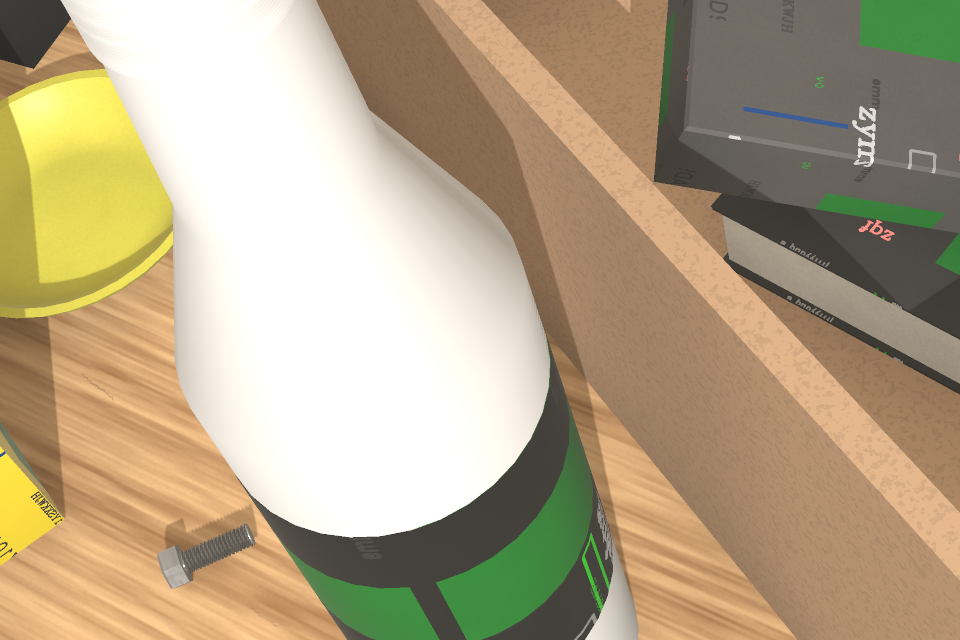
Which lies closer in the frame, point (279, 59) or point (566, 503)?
point (279, 59)

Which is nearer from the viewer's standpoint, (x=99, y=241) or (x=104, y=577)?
(x=104, y=577)

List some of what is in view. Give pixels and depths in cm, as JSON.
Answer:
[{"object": "bowl", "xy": [74, 197], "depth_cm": 50.0}]

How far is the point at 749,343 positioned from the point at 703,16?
0.111m

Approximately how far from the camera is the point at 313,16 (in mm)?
231

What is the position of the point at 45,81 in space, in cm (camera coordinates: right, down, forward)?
(-12.6, -6.9, 51.1)

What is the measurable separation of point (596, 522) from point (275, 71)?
14.7cm

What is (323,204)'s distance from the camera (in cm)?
24.5

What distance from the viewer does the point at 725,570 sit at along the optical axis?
1.315 ft

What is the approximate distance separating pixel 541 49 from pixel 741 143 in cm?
13.6

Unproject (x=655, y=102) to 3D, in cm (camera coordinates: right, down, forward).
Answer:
(4.8, -5.9, 47.6)

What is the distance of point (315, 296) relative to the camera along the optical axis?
254mm

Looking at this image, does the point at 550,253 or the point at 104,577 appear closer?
the point at 550,253

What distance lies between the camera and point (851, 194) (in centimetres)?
38.8

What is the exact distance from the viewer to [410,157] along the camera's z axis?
26.5 cm

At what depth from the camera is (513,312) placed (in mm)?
280

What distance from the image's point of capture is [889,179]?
379 millimetres

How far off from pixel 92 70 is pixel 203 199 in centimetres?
28.4
